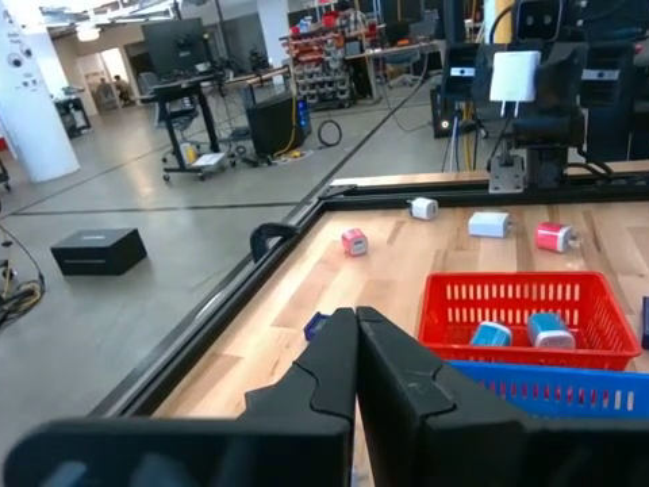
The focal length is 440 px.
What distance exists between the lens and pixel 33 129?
4659 mm

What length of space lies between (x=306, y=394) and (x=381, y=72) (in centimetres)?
557.8

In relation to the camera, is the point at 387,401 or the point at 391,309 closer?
the point at 387,401

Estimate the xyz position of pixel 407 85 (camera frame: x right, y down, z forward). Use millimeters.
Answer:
(1044, -1991, 5565)

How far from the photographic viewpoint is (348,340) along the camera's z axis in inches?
3.34

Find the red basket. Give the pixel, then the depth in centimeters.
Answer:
[526,321], 42.2 centimeters

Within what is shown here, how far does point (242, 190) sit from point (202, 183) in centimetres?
60.3

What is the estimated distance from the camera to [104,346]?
2014 mm

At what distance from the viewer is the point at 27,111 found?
15.091 ft

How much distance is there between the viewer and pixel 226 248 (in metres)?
2.76

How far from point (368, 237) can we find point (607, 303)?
360mm

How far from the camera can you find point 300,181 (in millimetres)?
3635

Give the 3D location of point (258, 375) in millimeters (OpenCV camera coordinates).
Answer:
(-66, 132, 435)

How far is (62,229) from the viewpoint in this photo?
364.2 centimetres

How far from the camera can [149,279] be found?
2559mm

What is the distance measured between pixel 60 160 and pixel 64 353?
12.155ft

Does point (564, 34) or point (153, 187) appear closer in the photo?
point (564, 34)

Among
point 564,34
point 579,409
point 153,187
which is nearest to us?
point 579,409
